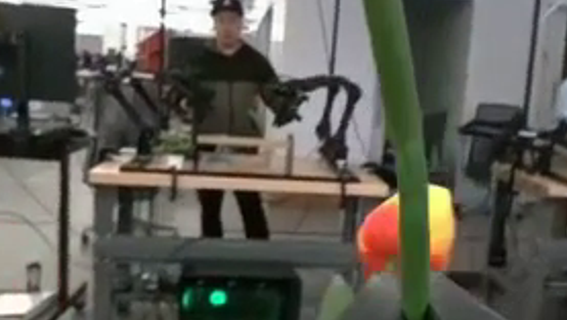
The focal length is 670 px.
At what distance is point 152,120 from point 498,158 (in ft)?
6.219

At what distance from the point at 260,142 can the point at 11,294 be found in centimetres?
142.4

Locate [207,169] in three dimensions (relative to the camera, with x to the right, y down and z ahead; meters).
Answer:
(-0.309, 0.042, 2.841)

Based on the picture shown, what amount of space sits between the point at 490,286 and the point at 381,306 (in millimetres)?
4041

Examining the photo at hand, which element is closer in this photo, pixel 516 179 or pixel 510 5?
pixel 516 179

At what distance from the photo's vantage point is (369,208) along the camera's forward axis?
9.791ft

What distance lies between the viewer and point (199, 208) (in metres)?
3.228

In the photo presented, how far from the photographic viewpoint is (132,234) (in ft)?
9.727

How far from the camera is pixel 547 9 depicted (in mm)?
3887

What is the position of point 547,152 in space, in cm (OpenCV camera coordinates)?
(143.2, -3.9, 346.7)

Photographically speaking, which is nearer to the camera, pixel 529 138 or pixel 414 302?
pixel 414 302

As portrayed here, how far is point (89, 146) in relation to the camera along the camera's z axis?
3.118 metres

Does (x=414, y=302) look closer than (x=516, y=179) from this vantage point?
Yes

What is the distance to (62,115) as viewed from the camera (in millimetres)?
2911

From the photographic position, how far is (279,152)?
10.029 ft

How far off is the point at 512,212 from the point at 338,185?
4.524 ft

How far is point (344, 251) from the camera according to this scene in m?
2.984
